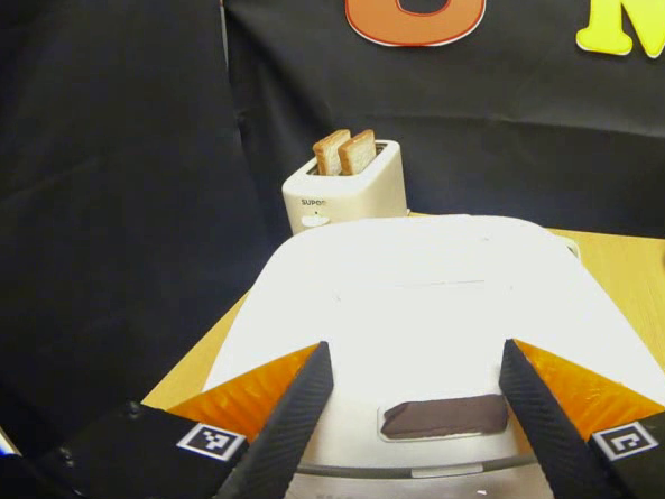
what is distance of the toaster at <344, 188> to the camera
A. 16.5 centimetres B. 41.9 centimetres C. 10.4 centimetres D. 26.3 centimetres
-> B
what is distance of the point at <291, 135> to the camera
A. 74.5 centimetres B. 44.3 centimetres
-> A
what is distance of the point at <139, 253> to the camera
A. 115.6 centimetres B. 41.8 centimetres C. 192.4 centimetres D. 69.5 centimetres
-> D
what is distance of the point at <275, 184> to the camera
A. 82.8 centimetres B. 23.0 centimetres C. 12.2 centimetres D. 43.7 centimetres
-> A
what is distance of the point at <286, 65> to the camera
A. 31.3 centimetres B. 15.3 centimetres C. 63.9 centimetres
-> C
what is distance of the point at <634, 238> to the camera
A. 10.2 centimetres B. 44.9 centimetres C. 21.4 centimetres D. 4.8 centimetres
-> B
